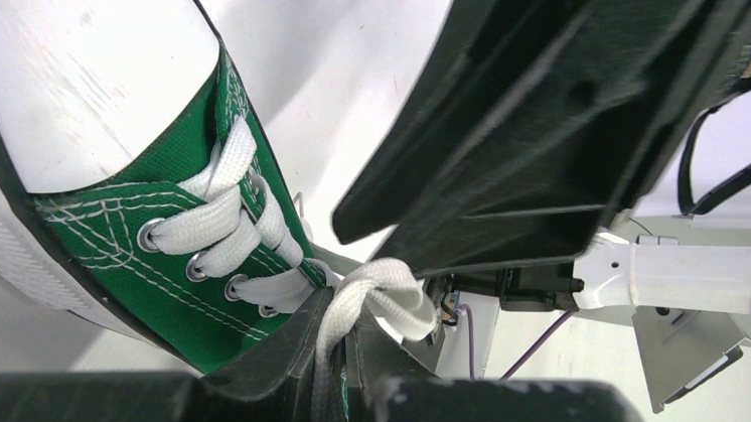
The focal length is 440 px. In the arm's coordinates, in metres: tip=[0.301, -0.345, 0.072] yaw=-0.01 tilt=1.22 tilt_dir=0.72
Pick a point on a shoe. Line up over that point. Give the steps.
Shoe: at (104, 185)
Spot straight below the gripper: (340, 295)
Offset right in the picture ~ -0.064 m
Offset up in the picture ~ 0.040 m
Picture right, in the arm's axes = (cos(yaw), sin(yaw)) = (cos(-0.01), sin(-0.01)) = (1.000, -0.010)
Picture up, in the arm's axes = (-sin(yaw), cos(yaw)) = (0.010, 1.000)
Move = offset right * picture right + offset up * picture up = -0.064 * (1.000, -0.010) + 0.040 * (0.010, 1.000) = (-0.064, 0.041) m
New position = tip + move = (0.301, -0.345) + (-0.064, 0.041) = (0.237, -0.304) m
Distance to move = sqrt((-0.064)**2 + 0.041**2) = 0.076 m
Lined up already (within 0.02 m)? 0.076 >= 0.02, so no
